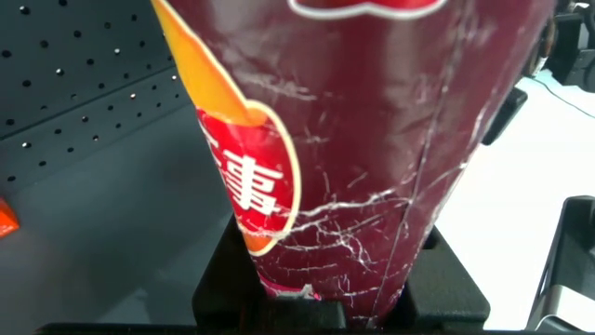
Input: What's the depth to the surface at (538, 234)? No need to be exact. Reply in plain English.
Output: The camera is 14 in from the surface at (538, 234).
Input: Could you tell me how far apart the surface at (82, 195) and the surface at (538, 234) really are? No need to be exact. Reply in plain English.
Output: That's roughly 19 in.
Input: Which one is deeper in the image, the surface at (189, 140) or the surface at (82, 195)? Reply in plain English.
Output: The surface at (189, 140) is further.
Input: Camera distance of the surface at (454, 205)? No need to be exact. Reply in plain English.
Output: The camera is 14 in from the surface at (454, 205).
